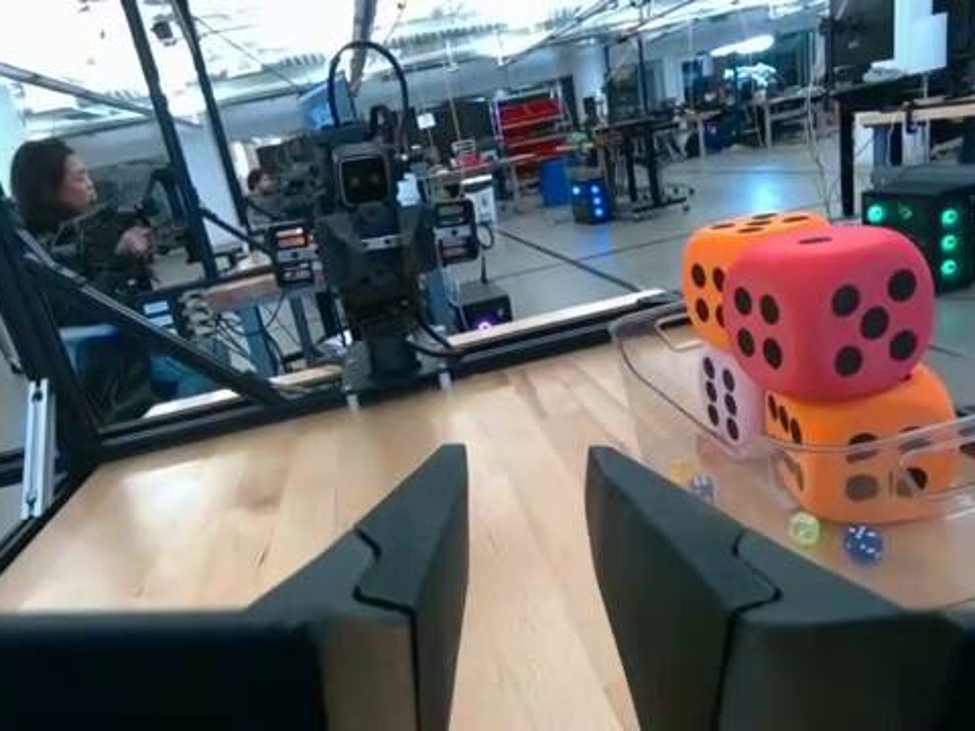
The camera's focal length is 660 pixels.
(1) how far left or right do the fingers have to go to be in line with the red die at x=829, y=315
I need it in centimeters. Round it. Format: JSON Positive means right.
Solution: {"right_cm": 17}
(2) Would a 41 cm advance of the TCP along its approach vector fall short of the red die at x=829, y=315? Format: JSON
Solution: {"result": false}
